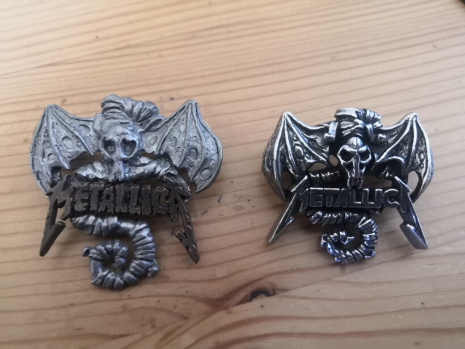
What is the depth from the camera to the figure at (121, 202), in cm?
9.5
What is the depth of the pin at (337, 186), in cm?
9.5
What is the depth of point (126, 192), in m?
0.09
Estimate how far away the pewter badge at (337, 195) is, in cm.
9.5
